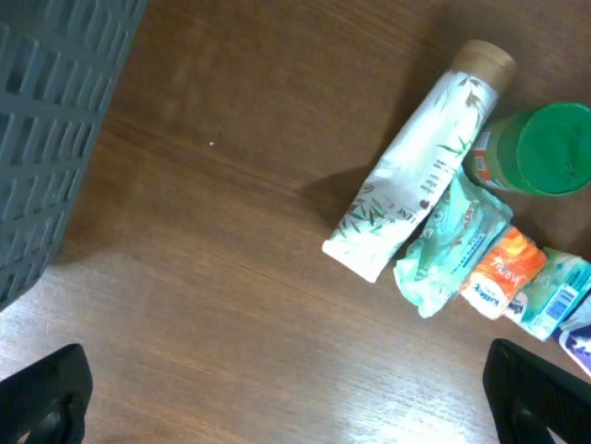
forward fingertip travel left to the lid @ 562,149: 8.0 inches
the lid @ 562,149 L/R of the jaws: right
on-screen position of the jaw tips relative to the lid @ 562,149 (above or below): below
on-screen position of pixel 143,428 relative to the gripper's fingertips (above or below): below
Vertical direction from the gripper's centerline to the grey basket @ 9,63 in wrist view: up
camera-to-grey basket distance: 6.7 inches
